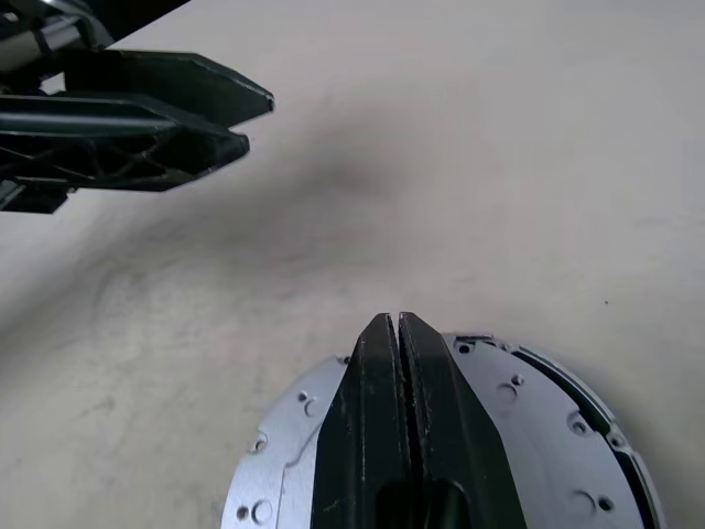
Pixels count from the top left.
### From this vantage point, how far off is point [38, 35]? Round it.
About 12 cm.

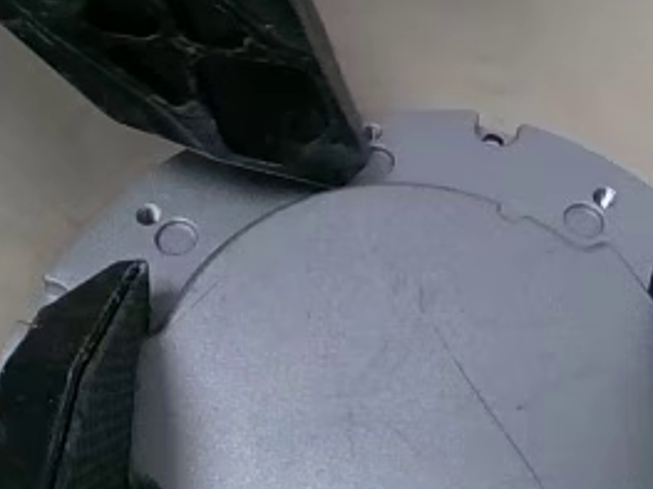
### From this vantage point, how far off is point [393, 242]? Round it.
About 11 cm.

